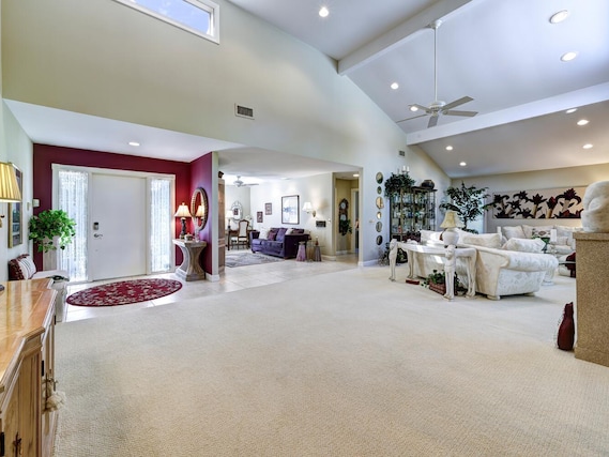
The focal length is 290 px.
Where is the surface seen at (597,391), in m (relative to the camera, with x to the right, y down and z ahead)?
(2.09, 1.16, 2.10)

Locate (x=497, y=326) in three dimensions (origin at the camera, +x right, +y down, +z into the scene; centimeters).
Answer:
(218, 111, 332)

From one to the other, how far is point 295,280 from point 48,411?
4.35m

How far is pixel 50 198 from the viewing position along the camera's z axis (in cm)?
504

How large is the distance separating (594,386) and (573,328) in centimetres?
72

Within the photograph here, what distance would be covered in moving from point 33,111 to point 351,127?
5848 millimetres

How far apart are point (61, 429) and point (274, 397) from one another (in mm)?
1252

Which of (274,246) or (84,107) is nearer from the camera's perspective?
(84,107)

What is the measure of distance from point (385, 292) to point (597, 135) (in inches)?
259

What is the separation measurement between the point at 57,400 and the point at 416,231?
29.3 ft

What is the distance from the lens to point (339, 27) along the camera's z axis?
5.57 metres

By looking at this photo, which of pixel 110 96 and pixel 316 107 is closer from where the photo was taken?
pixel 110 96

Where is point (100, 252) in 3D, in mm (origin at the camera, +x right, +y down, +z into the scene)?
(-3983, 458, 5637)

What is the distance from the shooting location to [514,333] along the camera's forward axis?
10.3 feet

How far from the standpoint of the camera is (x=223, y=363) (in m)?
2.47

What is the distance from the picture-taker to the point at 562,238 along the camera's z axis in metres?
7.34

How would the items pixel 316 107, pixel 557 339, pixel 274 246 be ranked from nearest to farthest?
1. pixel 557 339
2. pixel 316 107
3. pixel 274 246

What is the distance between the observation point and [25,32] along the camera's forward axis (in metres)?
3.23

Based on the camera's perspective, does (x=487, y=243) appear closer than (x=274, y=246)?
Yes

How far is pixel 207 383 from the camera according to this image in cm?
217

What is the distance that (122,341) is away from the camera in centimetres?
288

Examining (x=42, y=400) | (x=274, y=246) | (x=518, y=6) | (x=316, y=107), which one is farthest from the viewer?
(x=274, y=246)

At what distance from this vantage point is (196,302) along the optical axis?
4184mm
